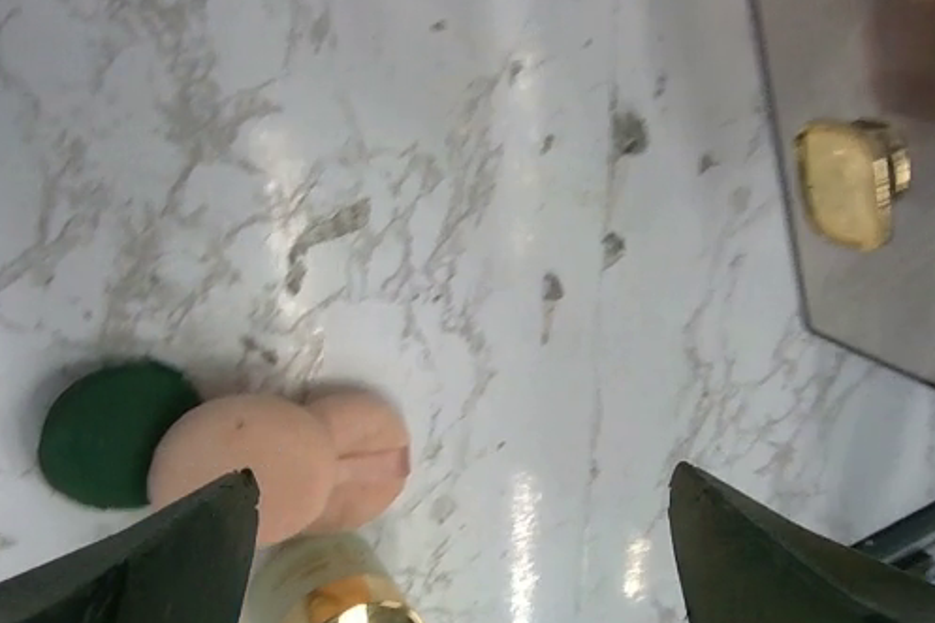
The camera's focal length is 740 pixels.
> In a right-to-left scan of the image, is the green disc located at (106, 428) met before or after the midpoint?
after
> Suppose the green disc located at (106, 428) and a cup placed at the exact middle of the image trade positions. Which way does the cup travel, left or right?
left
